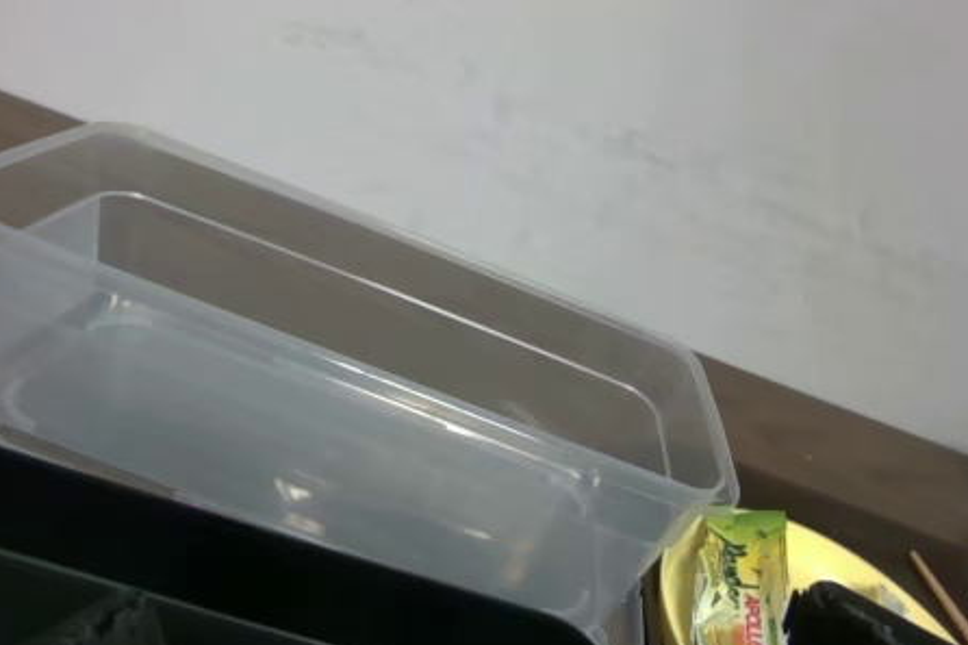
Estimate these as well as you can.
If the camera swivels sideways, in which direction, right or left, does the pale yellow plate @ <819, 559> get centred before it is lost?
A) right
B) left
A
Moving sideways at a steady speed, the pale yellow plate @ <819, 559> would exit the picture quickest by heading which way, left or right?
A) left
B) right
B
